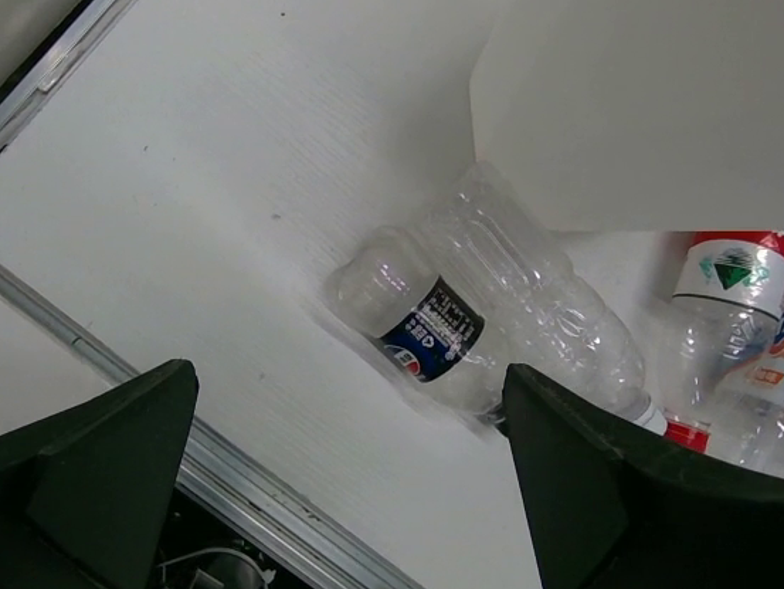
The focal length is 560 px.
[request] in the image, relative to the bottle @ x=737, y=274, is the blue label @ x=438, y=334 left or right?
[reply] Left
[request] Is the blue label skinnier than 10 cm? Reply YES or NO.
[reply] YES
